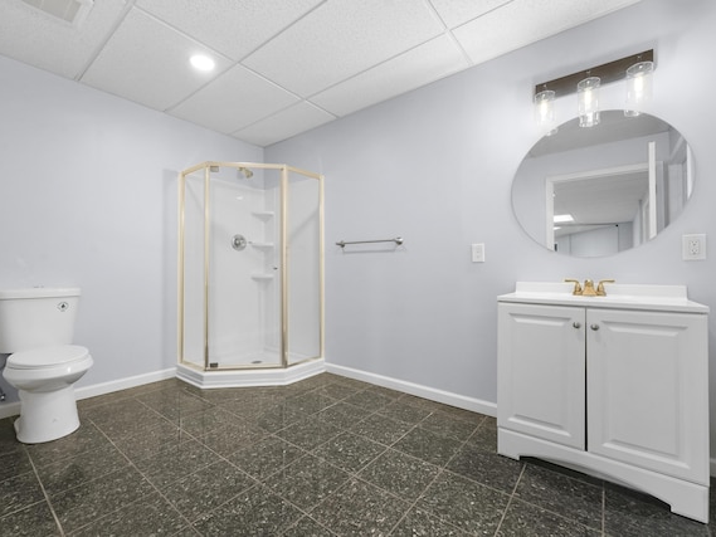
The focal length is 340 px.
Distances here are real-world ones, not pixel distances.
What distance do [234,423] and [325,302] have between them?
1.31m

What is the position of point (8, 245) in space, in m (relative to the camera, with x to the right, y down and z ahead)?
(-2.21, -0.14, 2.14)

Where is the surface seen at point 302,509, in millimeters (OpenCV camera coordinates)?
(-216, 942, 1324)

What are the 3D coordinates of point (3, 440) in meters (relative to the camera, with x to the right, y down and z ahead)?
(-1.92, 0.93, 1.82)

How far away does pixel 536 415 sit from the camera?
1.63 meters

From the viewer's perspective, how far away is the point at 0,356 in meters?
2.11

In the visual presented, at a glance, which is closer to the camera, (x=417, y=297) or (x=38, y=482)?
(x=38, y=482)

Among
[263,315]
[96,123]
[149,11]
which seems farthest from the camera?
[263,315]

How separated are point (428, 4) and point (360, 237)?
5.25 feet

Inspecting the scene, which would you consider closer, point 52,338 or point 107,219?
point 52,338

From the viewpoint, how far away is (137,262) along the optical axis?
2.72 metres

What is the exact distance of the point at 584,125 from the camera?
1.86 metres

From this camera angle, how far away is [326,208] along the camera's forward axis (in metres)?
3.11

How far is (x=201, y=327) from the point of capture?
2.87 metres

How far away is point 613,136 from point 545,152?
32 cm

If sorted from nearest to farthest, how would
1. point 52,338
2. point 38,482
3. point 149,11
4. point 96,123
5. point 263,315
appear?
point 38,482 < point 149,11 < point 52,338 < point 96,123 < point 263,315

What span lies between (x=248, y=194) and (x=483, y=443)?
2827 millimetres

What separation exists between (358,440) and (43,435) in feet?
5.56

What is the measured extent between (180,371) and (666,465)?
3117 mm

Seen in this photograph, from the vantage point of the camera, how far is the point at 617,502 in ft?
4.56

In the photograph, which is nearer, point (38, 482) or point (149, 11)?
point (38, 482)

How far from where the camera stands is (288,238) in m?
3.07

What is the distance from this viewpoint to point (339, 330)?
3.00 m
